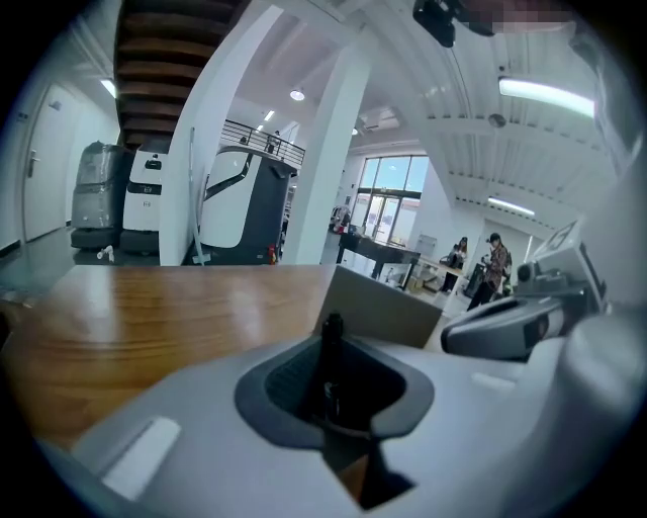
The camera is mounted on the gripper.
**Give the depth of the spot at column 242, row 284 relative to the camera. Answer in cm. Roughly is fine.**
34 cm

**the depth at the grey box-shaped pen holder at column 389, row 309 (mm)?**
95 mm

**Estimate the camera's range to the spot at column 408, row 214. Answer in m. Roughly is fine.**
5.51 m

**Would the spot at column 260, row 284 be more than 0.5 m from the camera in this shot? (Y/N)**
N

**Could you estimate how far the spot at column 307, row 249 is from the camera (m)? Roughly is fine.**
1.02 m

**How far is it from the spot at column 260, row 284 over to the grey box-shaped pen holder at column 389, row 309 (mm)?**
339 mm

